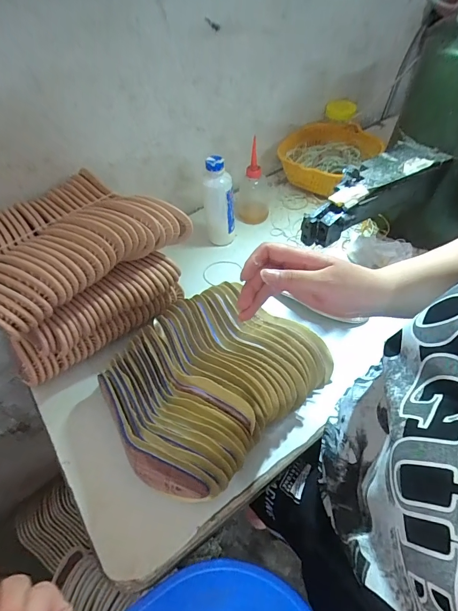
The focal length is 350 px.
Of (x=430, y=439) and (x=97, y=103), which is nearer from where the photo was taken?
(x=430, y=439)

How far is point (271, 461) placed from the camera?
46.6 cm

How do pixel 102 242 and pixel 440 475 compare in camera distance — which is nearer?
pixel 440 475

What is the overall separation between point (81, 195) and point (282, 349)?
0.384m

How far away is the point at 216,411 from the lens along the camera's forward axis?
41.5 centimetres

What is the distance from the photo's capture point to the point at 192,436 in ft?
1.306

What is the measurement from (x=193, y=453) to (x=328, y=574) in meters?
0.226

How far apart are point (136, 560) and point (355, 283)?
39.4cm

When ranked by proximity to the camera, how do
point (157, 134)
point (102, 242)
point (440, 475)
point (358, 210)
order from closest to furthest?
point (440, 475), point (102, 242), point (358, 210), point (157, 134)

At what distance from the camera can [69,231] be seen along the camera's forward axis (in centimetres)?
44.6

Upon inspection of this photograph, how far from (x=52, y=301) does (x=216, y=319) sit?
0.748ft

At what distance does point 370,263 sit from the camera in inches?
25.84

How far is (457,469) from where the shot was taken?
0.197m

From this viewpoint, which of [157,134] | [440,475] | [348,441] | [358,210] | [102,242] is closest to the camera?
[440,475]

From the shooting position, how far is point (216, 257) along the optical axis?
70.3 centimetres

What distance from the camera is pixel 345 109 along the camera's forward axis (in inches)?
31.79

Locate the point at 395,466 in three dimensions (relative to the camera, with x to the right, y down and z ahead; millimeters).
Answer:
(110, 106, 231)

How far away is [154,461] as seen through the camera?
39.3 cm

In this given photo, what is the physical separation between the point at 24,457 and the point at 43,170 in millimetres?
772

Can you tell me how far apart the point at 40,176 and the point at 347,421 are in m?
0.568

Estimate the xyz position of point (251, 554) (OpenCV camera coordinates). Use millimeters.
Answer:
(66, 737, 1039)

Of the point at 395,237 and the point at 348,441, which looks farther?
the point at 395,237

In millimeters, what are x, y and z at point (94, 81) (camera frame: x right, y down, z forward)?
(-201, -336, 525)
